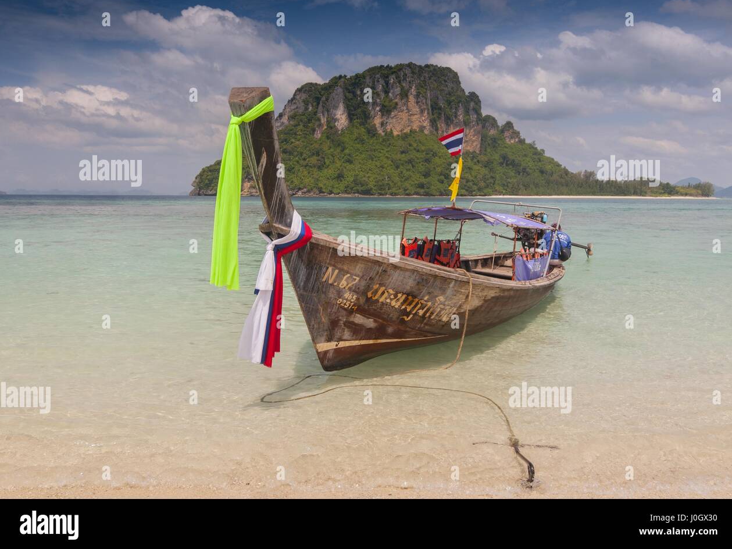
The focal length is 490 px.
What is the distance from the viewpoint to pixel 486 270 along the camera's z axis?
33.9 feet

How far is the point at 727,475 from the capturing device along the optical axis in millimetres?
4258

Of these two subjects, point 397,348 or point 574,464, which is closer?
point 574,464

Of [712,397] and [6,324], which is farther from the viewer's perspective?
[6,324]

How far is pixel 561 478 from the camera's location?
420cm

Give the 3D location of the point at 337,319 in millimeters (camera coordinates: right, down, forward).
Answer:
(-347, 549, 6030)

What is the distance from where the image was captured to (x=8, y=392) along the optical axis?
587 centimetres

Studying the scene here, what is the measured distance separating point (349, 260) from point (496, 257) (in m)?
7.49

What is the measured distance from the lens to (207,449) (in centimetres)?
461

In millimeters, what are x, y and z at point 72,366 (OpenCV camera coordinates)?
(-4026, 1256, 6807)

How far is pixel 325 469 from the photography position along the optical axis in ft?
14.1

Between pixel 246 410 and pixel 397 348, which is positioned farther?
pixel 397 348

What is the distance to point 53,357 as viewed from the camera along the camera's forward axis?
708 centimetres

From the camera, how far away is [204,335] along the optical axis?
27.0ft

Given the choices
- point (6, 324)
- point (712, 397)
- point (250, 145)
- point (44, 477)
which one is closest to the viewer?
point (44, 477)

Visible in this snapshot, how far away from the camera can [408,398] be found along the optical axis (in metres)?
5.90

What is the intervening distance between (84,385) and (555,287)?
36.1 feet

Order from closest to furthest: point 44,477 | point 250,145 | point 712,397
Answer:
point 44,477, point 250,145, point 712,397

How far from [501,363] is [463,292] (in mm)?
1414

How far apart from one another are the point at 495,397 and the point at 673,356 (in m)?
3.49

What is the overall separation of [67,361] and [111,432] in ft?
8.71

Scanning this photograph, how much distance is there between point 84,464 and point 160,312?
5.58 m

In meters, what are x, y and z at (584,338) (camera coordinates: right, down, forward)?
(3.76, 1.11, 8.50)
